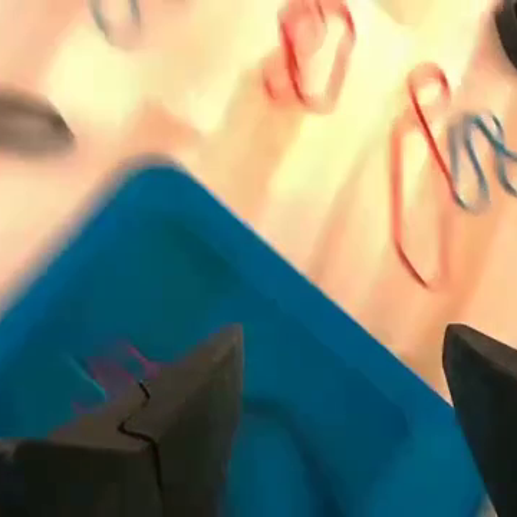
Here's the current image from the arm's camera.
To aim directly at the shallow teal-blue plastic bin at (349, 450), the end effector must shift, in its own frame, down.
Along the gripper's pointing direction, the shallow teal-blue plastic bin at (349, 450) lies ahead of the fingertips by 5.8 in.
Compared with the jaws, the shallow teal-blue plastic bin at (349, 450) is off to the right.
